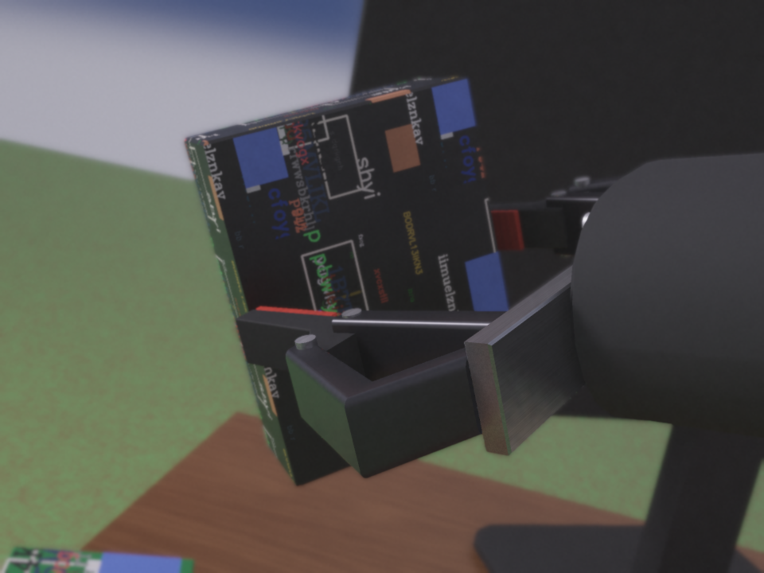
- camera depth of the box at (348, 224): 23.5 cm
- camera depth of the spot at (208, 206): 23.8 cm
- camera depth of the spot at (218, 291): 323.2 cm
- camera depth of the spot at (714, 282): 15.5 cm
